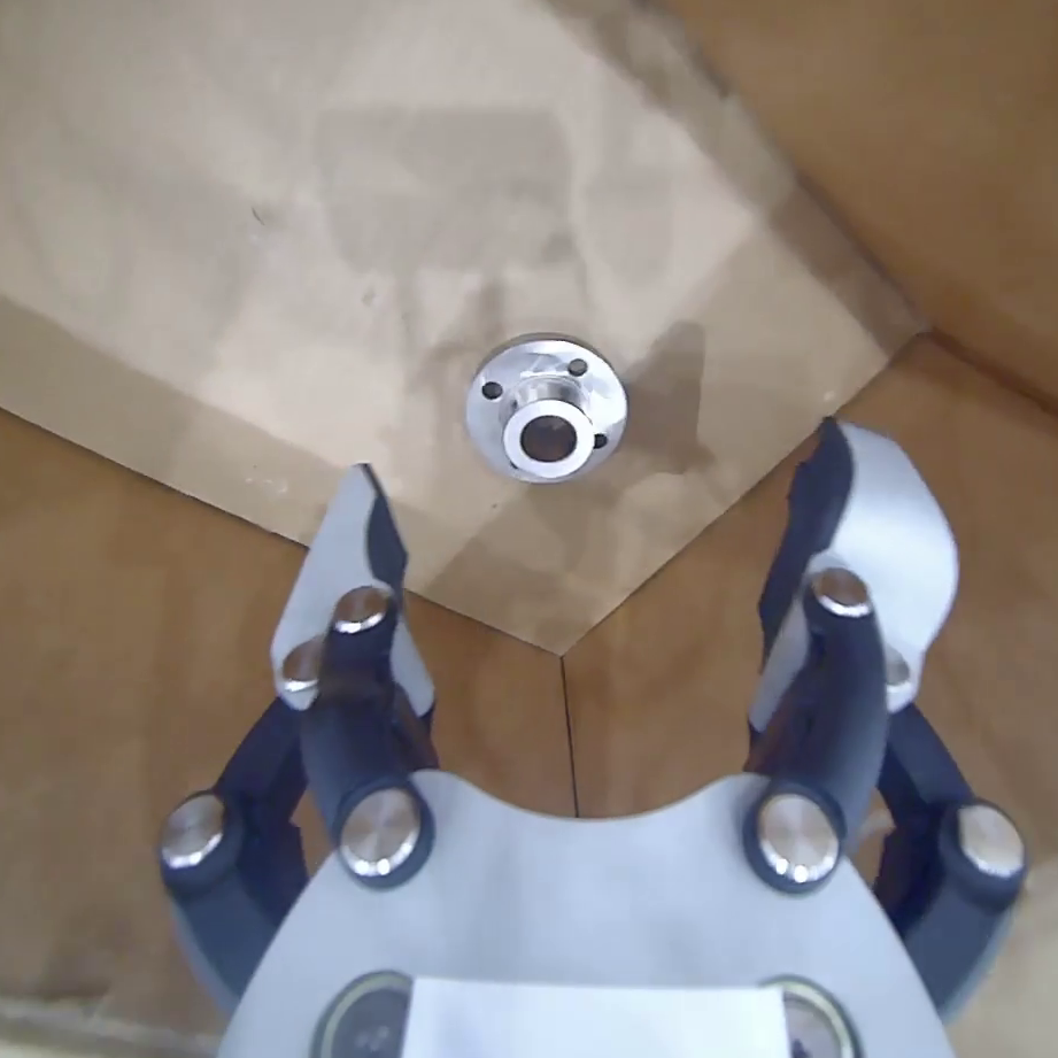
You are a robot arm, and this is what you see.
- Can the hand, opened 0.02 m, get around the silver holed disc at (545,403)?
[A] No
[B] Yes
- [A]
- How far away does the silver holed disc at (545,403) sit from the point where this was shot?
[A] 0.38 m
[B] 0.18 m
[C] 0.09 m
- [B]
